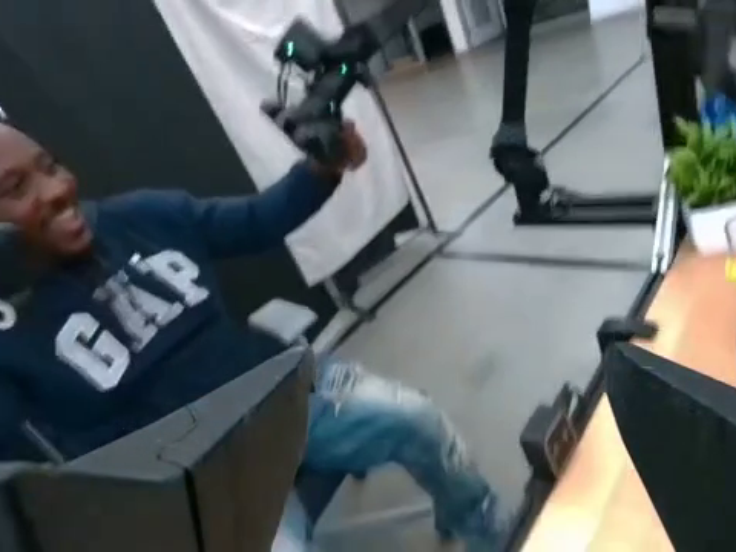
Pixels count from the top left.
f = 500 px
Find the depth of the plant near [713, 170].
20.6 in

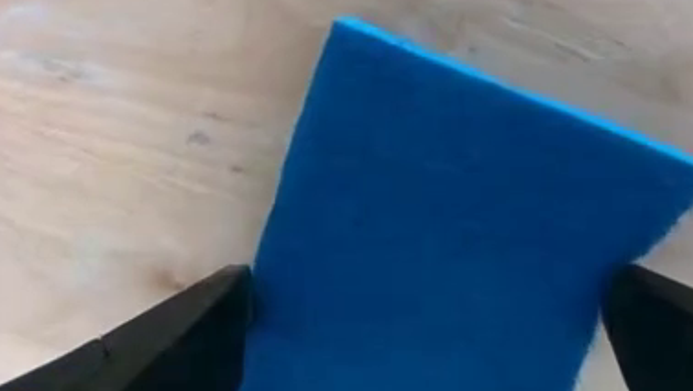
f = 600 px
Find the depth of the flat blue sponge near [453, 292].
4.2 in

